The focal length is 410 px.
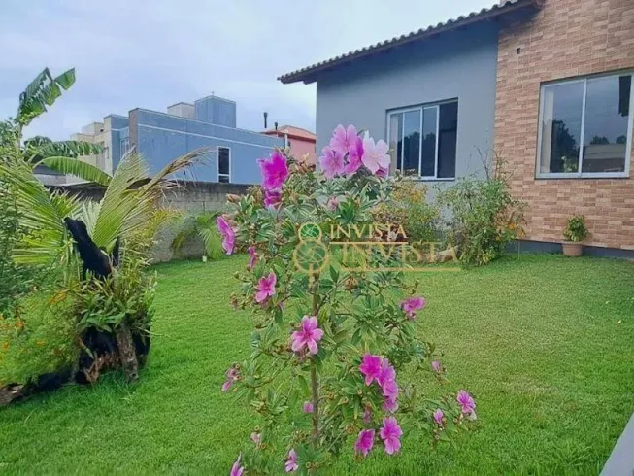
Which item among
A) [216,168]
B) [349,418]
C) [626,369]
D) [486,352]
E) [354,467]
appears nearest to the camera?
[349,418]

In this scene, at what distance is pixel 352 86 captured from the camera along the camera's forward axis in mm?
10971

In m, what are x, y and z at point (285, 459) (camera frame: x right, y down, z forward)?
(-0.13, 0.96, 1.81)

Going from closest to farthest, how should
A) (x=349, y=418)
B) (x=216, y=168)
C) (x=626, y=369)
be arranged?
(x=349, y=418)
(x=626, y=369)
(x=216, y=168)

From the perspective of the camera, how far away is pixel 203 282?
24.6 feet

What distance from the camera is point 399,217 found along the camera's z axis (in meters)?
8.35

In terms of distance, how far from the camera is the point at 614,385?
2.87 meters

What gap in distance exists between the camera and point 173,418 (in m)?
3.10

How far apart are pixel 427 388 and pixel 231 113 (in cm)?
2360

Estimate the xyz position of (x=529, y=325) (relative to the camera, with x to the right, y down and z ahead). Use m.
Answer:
(2.28, 0.94, 4.22)

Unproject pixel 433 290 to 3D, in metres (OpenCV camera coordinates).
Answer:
(1.71, 0.77, 5.87)

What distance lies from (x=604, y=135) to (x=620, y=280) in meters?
2.88

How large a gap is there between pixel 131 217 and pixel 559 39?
25.7 feet

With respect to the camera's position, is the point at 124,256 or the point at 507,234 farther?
the point at 507,234

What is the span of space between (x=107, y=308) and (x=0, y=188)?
1336 mm

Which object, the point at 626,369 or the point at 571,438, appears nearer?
the point at 571,438

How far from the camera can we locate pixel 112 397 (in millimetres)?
3511

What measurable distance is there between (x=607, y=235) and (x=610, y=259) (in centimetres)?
43

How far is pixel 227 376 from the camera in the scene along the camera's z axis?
1863 mm

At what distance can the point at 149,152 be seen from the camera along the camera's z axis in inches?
731

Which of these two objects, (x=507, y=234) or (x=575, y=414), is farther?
(x=507, y=234)

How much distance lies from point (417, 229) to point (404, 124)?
3.08m

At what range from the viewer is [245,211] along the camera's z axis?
1.70m
